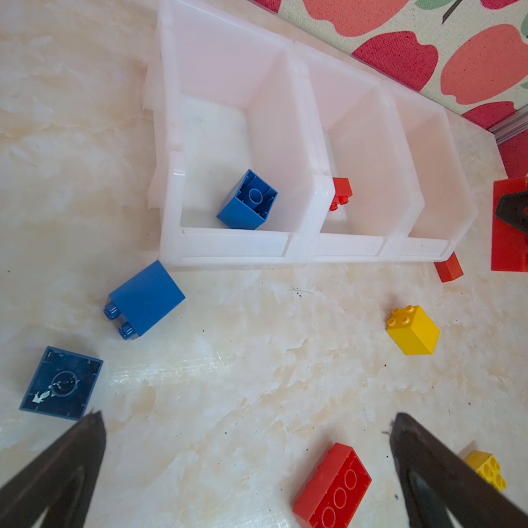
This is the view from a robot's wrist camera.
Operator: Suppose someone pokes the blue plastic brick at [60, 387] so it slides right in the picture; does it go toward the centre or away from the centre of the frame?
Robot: toward the centre
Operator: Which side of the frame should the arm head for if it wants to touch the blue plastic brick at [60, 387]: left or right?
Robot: left
